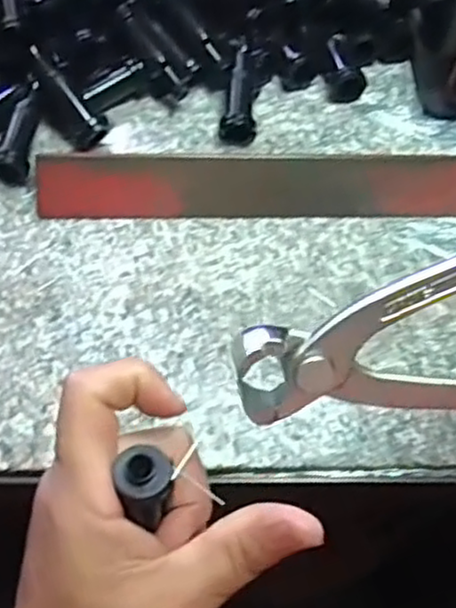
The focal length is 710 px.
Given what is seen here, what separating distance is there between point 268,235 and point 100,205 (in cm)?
10.1

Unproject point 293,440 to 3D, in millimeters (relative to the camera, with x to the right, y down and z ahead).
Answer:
(33, 69, 359)

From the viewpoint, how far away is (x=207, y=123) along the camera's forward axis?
0.47 metres

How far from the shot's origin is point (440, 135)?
48.8 cm

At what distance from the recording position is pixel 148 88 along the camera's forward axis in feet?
1.54

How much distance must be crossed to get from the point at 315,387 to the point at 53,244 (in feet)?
0.73

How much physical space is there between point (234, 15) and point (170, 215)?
153 mm

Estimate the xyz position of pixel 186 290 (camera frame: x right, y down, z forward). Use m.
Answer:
(-0.024, -0.008, 0.398)

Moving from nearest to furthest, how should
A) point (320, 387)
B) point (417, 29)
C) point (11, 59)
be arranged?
point (320, 387)
point (11, 59)
point (417, 29)

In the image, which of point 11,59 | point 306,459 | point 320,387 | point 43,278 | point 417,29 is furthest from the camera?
point 417,29

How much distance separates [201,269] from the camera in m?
0.41

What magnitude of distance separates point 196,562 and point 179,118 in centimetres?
31.9

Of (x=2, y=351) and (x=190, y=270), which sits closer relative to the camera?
(x=2, y=351)

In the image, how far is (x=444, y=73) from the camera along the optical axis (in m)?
0.47

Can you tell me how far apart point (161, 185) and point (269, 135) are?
0.300ft

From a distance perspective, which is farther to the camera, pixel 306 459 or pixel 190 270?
pixel 190 270

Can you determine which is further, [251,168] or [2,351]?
[251,168]

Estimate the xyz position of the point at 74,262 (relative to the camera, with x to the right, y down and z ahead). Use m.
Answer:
(-0.087, -0.023, 0.398)

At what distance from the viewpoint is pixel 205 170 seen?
0.42 metres

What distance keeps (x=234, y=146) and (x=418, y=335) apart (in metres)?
0.17

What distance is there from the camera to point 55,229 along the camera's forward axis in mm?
408

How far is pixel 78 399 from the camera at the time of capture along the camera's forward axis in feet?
0.75

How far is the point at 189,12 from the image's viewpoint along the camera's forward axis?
0.46m
